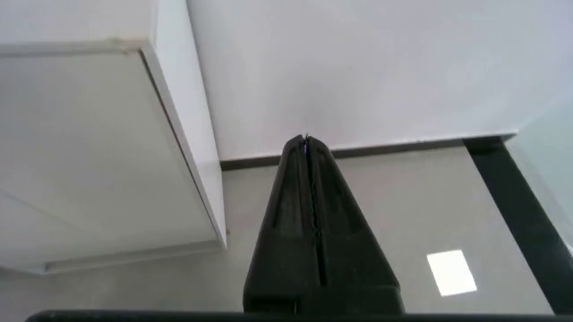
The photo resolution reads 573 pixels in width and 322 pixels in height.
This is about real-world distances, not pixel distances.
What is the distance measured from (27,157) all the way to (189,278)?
72.3 cm

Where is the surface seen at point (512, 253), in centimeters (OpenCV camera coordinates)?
(92.6, 38.7, 117.2)

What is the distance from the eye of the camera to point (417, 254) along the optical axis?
1133mm

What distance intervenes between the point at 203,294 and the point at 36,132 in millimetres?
796

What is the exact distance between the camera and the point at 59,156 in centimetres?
44.3

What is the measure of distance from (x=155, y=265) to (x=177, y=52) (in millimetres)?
839

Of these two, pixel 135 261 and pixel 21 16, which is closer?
pixel 21 16

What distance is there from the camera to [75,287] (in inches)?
38.11

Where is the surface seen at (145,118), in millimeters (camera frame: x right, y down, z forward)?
(-193, -56, 405)

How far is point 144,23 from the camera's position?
1.052 ft

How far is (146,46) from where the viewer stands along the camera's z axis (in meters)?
0.315

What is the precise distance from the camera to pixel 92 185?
0.540 meters

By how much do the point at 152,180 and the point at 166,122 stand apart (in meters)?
0.190

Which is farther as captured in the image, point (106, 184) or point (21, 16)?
point (106, 184)

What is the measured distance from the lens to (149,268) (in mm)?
1019

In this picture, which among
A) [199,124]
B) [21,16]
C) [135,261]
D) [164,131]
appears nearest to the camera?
[21,16]

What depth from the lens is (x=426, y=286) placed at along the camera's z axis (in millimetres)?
1089

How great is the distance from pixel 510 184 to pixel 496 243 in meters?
0.279

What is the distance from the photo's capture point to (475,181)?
1.280m

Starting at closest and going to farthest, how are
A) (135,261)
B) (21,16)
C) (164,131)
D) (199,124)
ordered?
(21,16) → (164,131) → (199,124) → (135,261)

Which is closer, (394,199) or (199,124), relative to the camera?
(199,124)

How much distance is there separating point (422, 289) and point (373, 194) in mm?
393

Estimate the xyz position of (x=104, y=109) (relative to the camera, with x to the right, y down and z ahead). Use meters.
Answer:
(-0.232, -0.063, 0.375)
